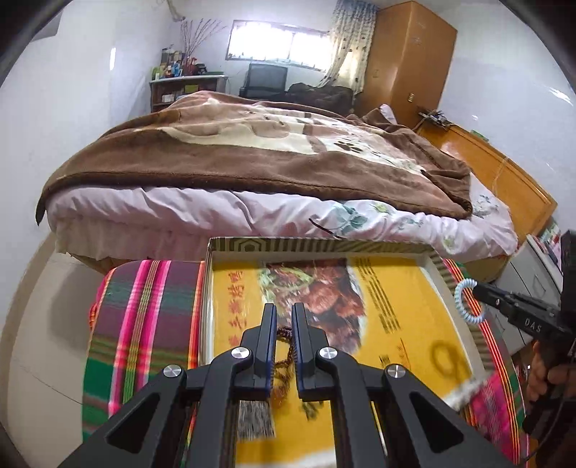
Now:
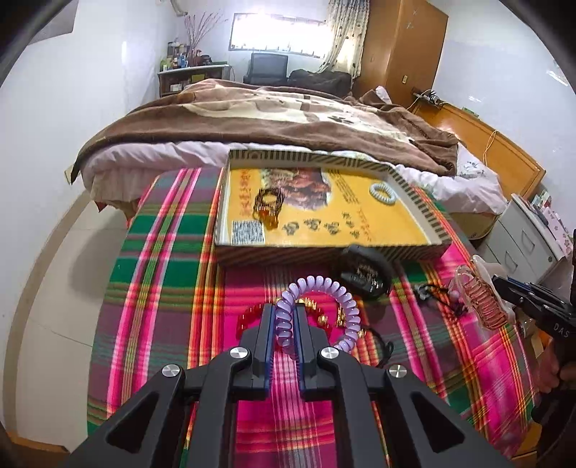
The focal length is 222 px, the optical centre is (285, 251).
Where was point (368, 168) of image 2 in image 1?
[405, 252]
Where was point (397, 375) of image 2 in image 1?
on the gripper
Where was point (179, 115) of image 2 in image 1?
[158, 142]
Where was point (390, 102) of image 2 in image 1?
[395, 122]
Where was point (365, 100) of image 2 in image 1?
[369, 119]
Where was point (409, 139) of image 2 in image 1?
[420, 170]
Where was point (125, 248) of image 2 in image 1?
[87, 416]
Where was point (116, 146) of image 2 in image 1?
[77, 190]
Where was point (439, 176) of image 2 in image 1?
[458, 221]
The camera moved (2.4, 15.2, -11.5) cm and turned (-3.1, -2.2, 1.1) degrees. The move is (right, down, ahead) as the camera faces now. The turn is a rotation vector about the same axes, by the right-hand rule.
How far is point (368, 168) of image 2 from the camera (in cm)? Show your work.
In image 1: (405, 252)
Lens distortion: too large to triangulate
Depth by eye ≈ 41.0 cm
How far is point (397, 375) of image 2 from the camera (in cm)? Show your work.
In image 1: it moves with the camera, so can't triangulate
Depth by eye ≈ 6.2 cm
